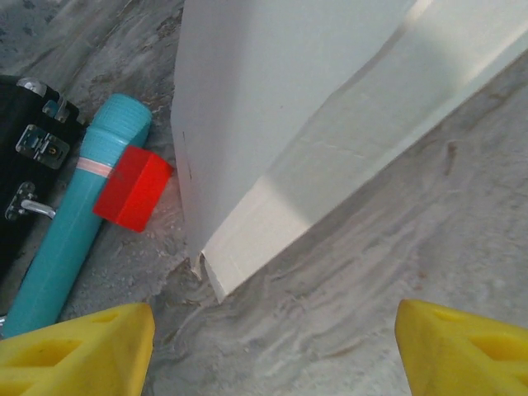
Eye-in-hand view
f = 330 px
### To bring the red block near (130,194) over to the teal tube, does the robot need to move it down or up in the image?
Up.

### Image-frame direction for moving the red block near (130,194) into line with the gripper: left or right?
Right.

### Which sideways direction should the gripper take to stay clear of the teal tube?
Right.

